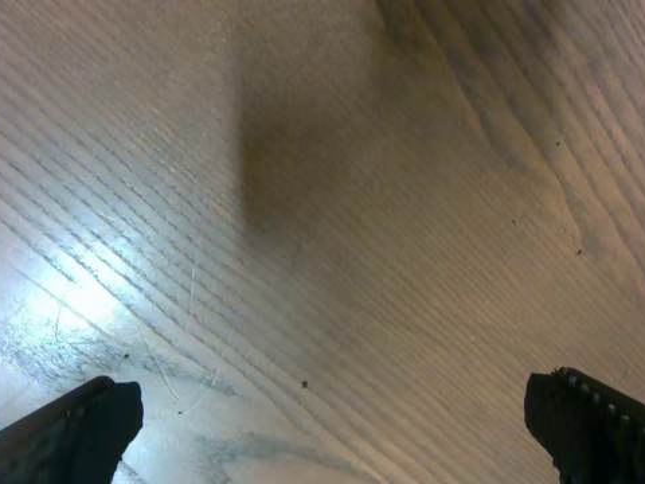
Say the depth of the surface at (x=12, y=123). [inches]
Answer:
7.1
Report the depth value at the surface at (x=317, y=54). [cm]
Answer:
19.9
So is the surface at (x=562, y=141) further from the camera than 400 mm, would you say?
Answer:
no
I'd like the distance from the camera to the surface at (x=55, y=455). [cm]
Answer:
7.4
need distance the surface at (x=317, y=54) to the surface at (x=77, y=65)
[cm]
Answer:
10.2
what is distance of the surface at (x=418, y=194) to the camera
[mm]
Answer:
222
